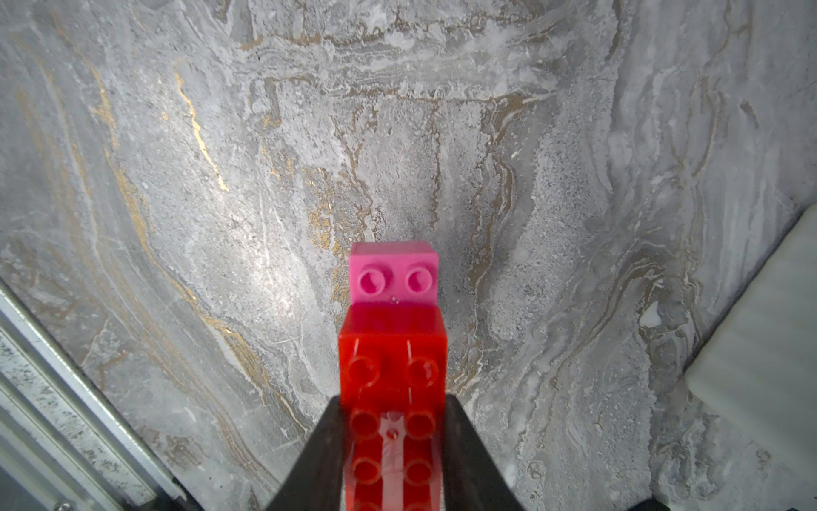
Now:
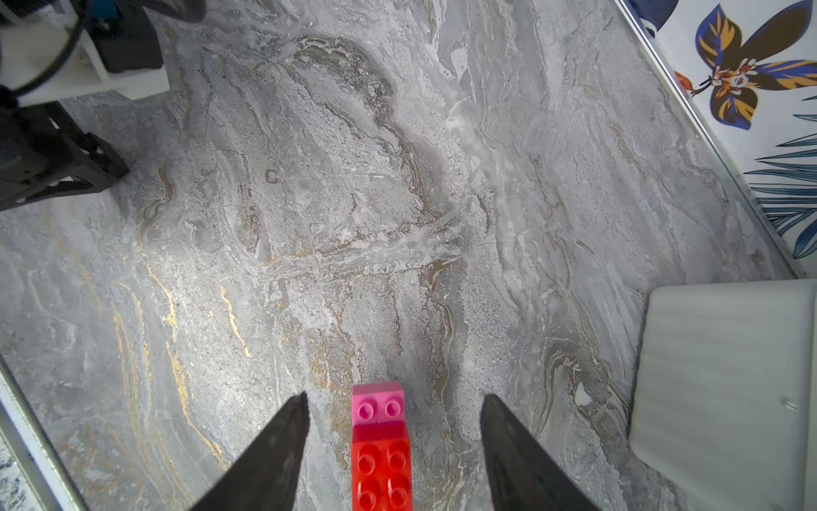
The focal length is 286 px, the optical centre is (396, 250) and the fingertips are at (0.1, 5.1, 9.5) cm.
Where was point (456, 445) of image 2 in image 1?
[481, 341]
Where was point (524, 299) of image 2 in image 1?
[625, 180]
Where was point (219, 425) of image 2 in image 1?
[191, 269]
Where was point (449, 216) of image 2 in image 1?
[555, 16]
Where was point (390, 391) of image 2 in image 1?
[416, 255]
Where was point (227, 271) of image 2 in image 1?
[183, 49]
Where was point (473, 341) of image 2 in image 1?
[535, 226]
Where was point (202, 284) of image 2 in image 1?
[145, 64]
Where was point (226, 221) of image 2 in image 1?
out of view
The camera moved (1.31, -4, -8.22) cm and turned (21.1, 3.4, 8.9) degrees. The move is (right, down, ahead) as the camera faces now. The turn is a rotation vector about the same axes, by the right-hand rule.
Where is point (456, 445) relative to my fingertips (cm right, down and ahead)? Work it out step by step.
In image 1: (481, 341)
Lens distortion: small
With the camera's turn undone = (481, 341) rotated by (-21.1, -3.4, -8.9) degrees = (503, 458)
Disparity in x = 503 - 456 = 47 px
Pixels from centre = 503 - 396 = 107 px
Depth = (focal length * move right - pixels from centre * move ahead) / disparity = (286 * 1.31 - 107 * (-8.22)) / 47 = (374.66 - (-879.54)) / 47 = 1254.2 / 47 = 26.7 cm
Right of the camera: about 5.7 cm
Down from the camera: about 17.0 cm
Offset = (right, down, depth) - fingertips = (5.7, 17.0, 26.7) - (0.1, 5.1, 9.5) = (5.6, 11.9, 17.2) cm
Between the fingers? no
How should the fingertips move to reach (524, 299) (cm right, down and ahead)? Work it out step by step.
In image 1: (625, 180)
Lens distortion: small
With the camera's turn undone = (625, 180) rotated by (-21.1, -3.4, -8.9) degrees = (586, 257)
Disparity in x = 586 - 524 = 62 px
Pixels from centre = 586 - 396 = 190 px
Depth = (focal length * move right - pixels from centre * move ahead) / disparity = (286 * 1.31 - 190 * (-8.22)) / 62 = (374.66 - (-1561.8)) / 62 = 1936.46 / 62 = 31.2 cm
Right of the camera: about 14.0 cm
Down from the camera: about 5.0 cm
Offset = (right, down, depth) - fingertips = (14.0, 5.0, 31.2) - (0.1, 5.1, 9.5) = (13.9, -0.1, 21.7) cm
Between the fingers? no
